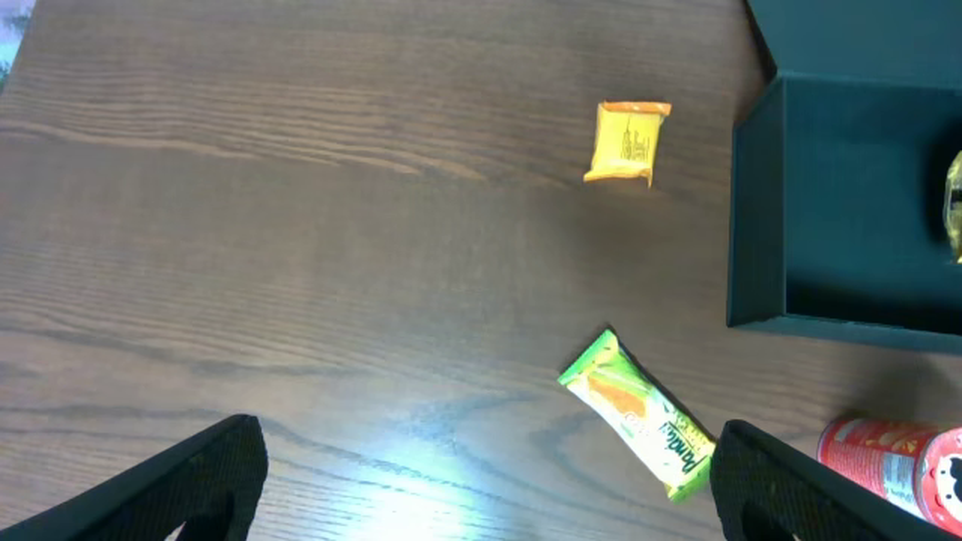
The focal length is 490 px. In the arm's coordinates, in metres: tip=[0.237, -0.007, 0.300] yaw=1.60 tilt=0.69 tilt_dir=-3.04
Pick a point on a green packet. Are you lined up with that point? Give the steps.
Green packet: at (669, 442)
Spot straight below the gripper: (503, 400)
Gap right in the picture ≈ 0.124 m
Gap up in the picture ≈ -0.030 m
Picture right, in the arm's axes = (cos(yaw), sin(yaw)) = (cos(1.60), sin(1.60)) = (-0.029, 1.000)
Picture up, in the arm's axes = (-sin(yaw), cos(yaw)) = (-1.000, -0.029)
Move = gap right * picture right + gap up * picture up = 0.124 * (-0.029, 1.000) + (-0.030) * (-1.000, -0.029) = (0.026, 0.125) m
New position = tip + move = (0.237, -0.007) + (0.026, 0.125) = (0.263, 0.118) m
Length of the move = sqrt(0.026^2 + 0.125^2) = 0.128 m
Lined up (within 0.02 m)? 0.128 >= 0.02, so no
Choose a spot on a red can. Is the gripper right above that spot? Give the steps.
Red can: at (899, 457)
Spot straight below the gripper: (503, 400)
Gap right in the picture ≈ 0.244 m
Gap up in the picture ≈ -0.030 m
Picture right, in the arm's axes = (cos(yaw), sin(yaw)) = (cos(1.60), sin(1.60)) = (-0.029, 1.000)
Picture up, in the arm's axes = (-sin(yaw), cos(yaw)) = (-1.000, -0.029)
Move = gap right * picture right + gap up * picture up = 0.244 * (-0.029, 1.000) + (-0.030) * (-1.000, -0.029) = (0.023, 0.245) m
New position = tip + move = (0.237, -0.007) + (0.023, 0.245) = (0.260, 0.238) m
Length of the move = sqrt(0.023^2 + 0.245^2) = 0.246 m
Lined up (within 0.02 m)? 0.246 >= 0.02, so no
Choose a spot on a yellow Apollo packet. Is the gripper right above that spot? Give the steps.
Yellow Apollo packet: at (629, 119)
Spot straight below the gripper: (503, 400)
Gap right in the picture ≈ 0.108 m
Gap up in the picture ≈ 0.233 m
Picture right, in the arm's axes = (cos(yaw), sin(yaw)) = (cos(1.60), sin(1.60)) = (-0.029, 1.000)
Picture up, in the arm's axes = (-sin(yaw), cos(yaw)) = (-1.000, -0.029)
Move = gap right * picture right + gap up * picture up = 0.108 * (-0.029, 1.000) + 0.233 * (-1.000, -0.029) = (-0.236, 0.101) m
New position = tip + move = (0.237, -0.007) + (-0.236, 0.101) = (0.001, 0.094) m
Length of the move = sqrt((-0.236)^2 + 0.101^2) = 0.257 m
Lined up (within 0.02 m)? 0.257 >= 0.02, so no
